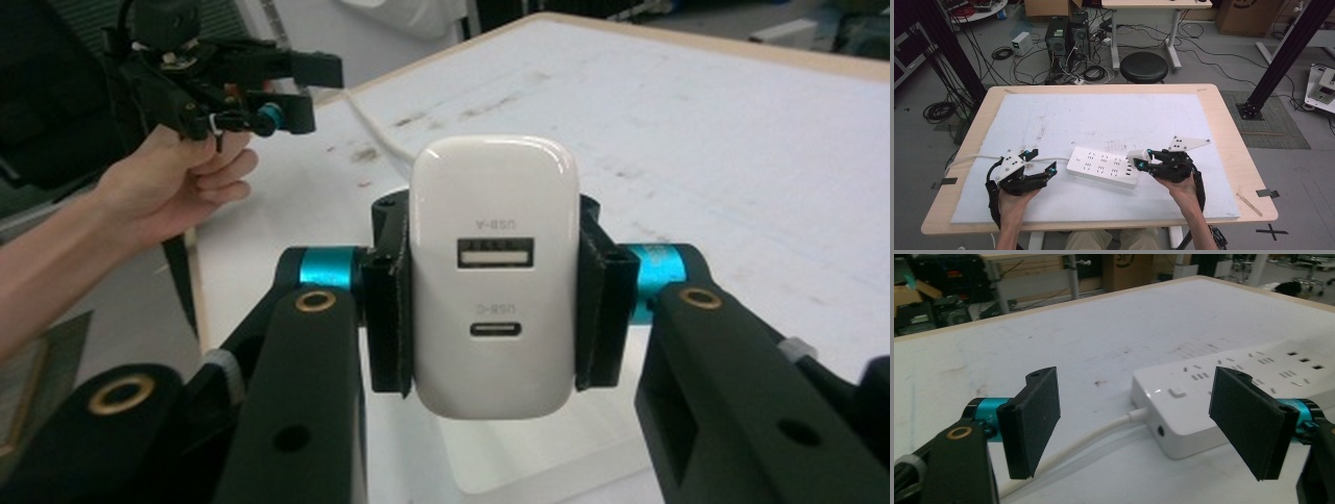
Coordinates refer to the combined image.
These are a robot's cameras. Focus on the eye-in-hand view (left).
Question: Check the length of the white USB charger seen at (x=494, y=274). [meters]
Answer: 0.058 meters.

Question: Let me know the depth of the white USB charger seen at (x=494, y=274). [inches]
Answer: 3.6 inches.

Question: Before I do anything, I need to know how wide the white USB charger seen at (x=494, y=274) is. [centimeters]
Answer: 3.3 centimeters.

